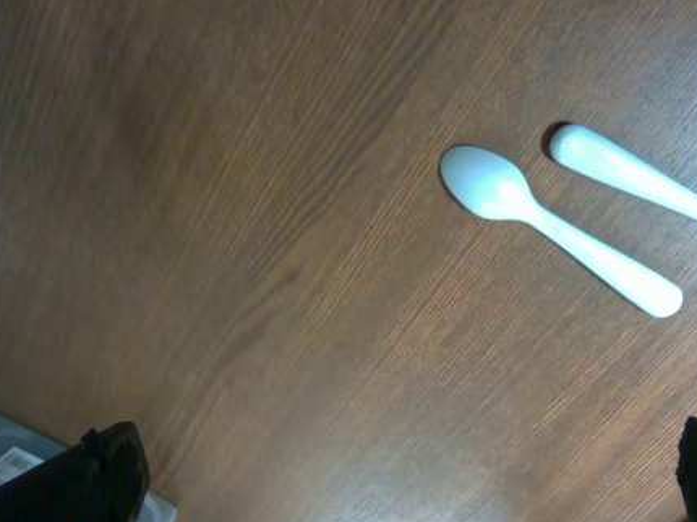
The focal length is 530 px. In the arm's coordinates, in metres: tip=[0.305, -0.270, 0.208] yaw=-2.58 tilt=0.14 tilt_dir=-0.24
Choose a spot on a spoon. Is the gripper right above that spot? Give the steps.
Spoon: at (485, 180)
Where the gripper would land: (438, 198)
Offset right in the picture ≈ 0.025 m
Offset up in the picture ≈ 0.013 m
Picture right, in the arm's axes = (cos(yaw), sin(yaw)) = (cos(-2.58), sin(-2.58)) = (-0.846, -0.533)
Picture up, in the arm's axes = (-sin(yaw), cos(yaw)) = (0.533, -0.846)
Move = offset right × picture right + offset up × picture up = 0.025 × (-0.846, -0.533) + 0.013 × (0.533, -0.846) = (-0.014, -0.024) m
New position = tip + move = (0.305, -0.270) + (-0.014, -0.024) = (0.291, -0.294) m
Distance to move = √((-0.014)² + (-0.024)²) = 0.028 m
Lined up (within 0.02 m)? 0.028 ≥ 0.02, so no
